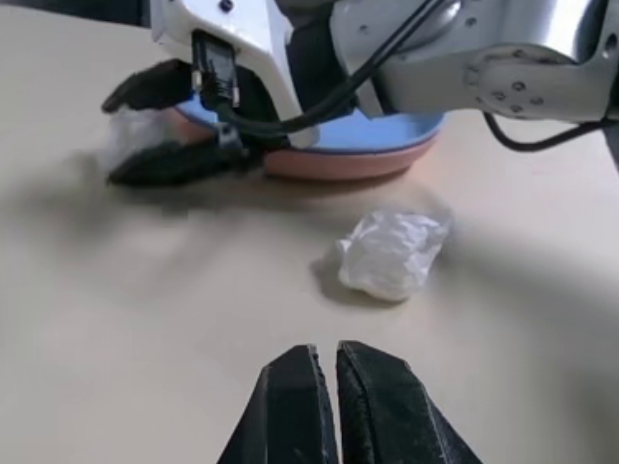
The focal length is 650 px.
> Does the small white scrap located at (390, 250) measure less than 3 centimeters from side to side? (yes/no)
no
> For this image, determine the depth of the small white scrap located at (390, 250). Measure in cm. Leave out the unit.
29.9
